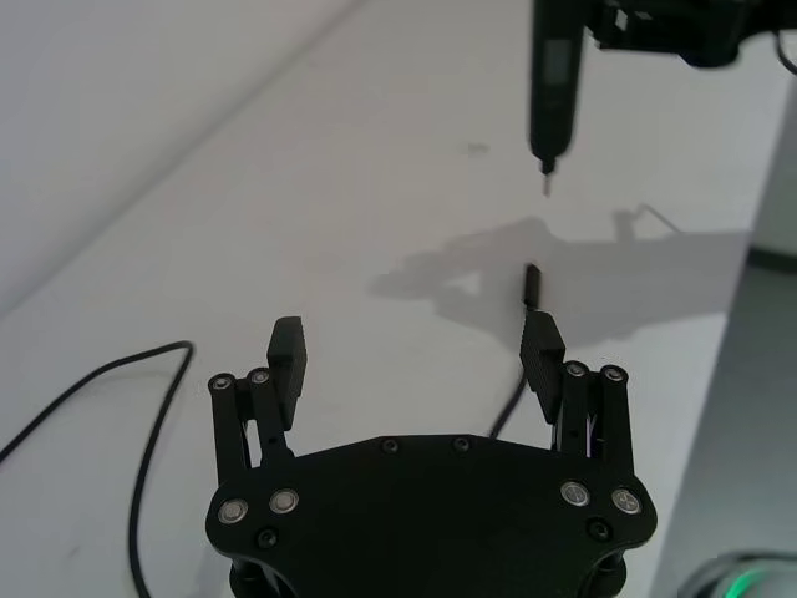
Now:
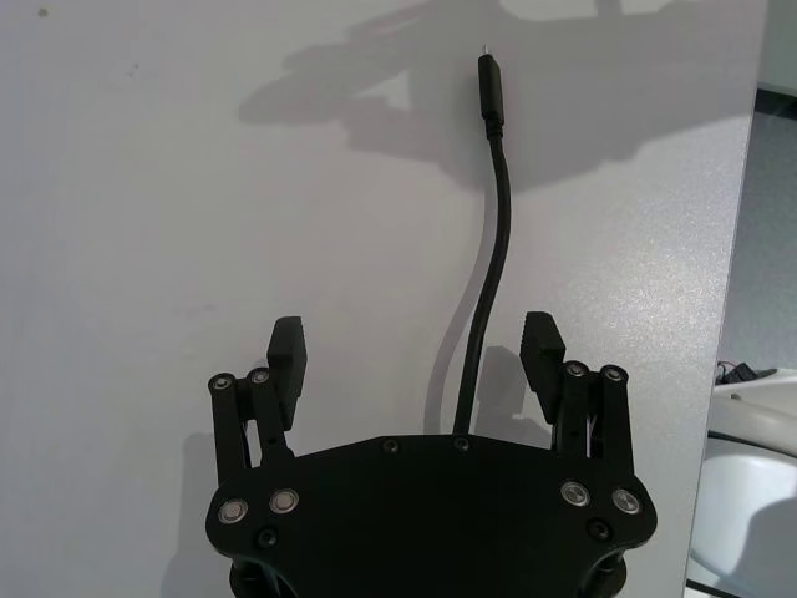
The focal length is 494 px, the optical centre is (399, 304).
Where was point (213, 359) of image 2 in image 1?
[325, 442]
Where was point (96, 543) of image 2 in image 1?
hidden
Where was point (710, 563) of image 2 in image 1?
out of view
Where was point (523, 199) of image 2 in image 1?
hidden
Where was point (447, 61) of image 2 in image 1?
[506, 265]
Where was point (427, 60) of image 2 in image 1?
[493, 264]
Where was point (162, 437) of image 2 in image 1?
hidden
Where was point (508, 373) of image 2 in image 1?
hidden
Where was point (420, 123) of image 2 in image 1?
[482, 304]
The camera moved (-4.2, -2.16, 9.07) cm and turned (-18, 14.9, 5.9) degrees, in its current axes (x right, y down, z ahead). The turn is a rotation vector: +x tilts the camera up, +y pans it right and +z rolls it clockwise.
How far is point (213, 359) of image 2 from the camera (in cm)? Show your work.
Match in image 1: (325, 442)
Lens distortion: small
With the camera's turn undone = (325, 442) rotated by (18, -14.9, -5.9) degrees = (198, 301)
Shift in y = 301 − 359 = -58 px
Pixels from centre = 301 − 304 = -3 px
Depth = (focal length × move down − pixels from centre × move ahead) ÷ shift = (494 × (-2.16) − (-3) × 9.07) ÷ (-58) = (-1067.04 − (-27.21)) ÷ (-58) = -1039.83 ÷ (-58) = 17.9 cm
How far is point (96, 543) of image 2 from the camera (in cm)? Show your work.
Match in image 1: hidden, so can't triangulate
Depth ≈ 16.2 cm
